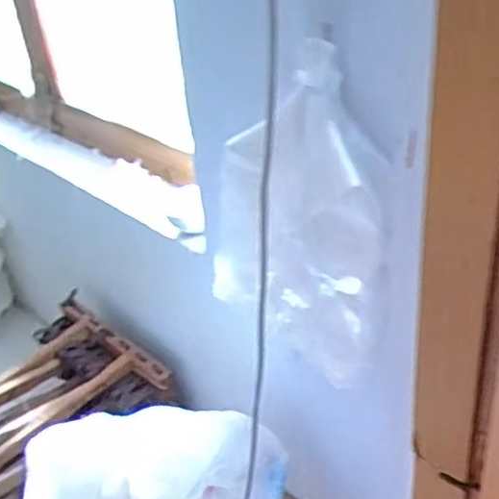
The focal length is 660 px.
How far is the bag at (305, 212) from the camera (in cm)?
70.1
